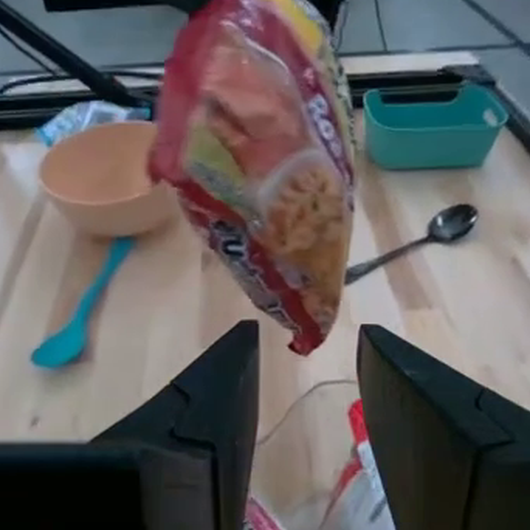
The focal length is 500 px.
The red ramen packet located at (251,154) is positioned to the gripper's left.
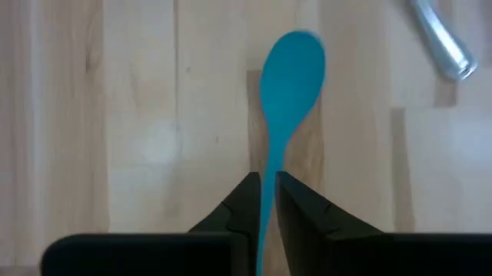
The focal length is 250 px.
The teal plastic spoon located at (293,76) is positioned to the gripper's right.
